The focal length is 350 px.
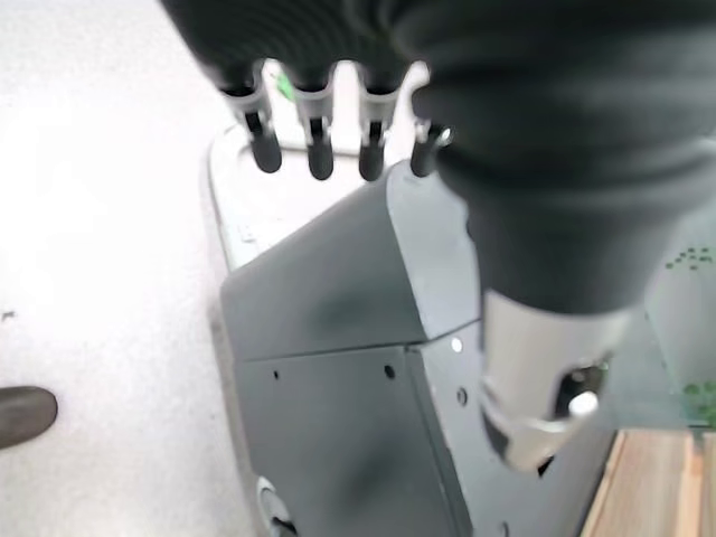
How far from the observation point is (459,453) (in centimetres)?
21.5

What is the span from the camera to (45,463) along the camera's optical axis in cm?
37.9

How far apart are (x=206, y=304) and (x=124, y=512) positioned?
27.3cm

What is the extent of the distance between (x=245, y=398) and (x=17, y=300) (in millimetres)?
284

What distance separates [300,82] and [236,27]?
0.151 ft

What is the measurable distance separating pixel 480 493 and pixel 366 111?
0.748 feet

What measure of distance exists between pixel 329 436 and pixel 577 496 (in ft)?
0.706

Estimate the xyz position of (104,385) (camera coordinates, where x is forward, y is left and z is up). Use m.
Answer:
(0.433, 0.320, -0.122)

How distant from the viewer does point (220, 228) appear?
0.577 m

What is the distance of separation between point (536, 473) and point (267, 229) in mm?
521

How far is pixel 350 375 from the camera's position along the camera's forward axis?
27.6 centimetres

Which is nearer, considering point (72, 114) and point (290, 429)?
point (290, 429)

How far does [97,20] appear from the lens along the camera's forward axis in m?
0.557

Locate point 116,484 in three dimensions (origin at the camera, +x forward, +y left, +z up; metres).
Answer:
(0.413, 0.292, -0.235)

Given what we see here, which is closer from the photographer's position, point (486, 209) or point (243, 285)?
point (486, 209)

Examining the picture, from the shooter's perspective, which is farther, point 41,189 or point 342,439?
point 41,189

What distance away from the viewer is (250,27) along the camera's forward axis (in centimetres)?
9.6

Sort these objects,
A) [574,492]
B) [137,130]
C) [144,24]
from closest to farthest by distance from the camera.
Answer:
[574,492]
[137,130]
[144,24]

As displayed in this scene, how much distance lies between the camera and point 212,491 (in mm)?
471

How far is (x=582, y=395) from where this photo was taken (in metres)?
0.096

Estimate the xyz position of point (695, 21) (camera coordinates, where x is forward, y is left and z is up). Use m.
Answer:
(0.046, -0.045, 0.036)

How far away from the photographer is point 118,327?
1.508 ft

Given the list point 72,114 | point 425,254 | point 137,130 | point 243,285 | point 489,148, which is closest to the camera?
point 489,148
